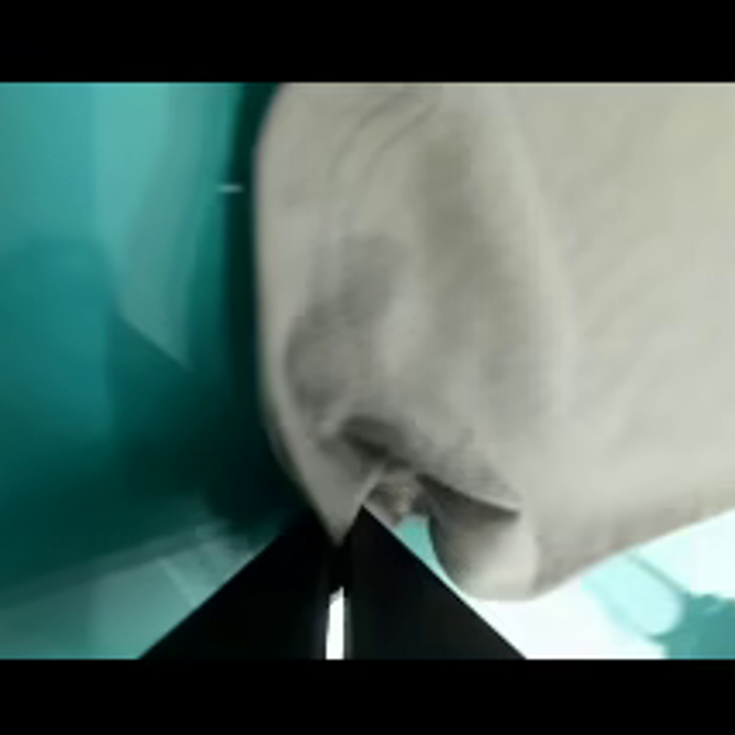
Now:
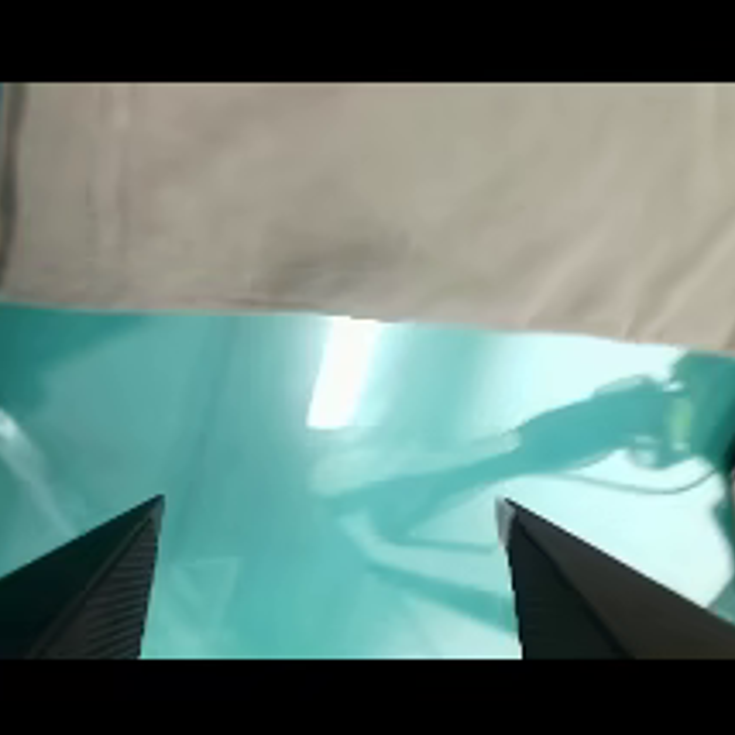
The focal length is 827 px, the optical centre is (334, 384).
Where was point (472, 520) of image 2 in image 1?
out of view
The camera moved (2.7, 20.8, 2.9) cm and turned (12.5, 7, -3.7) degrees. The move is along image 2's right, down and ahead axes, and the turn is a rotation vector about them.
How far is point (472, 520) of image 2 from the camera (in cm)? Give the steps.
Match in image 1: out of view, so can't triangulate
Estimated depth ≈ 30.7 cm
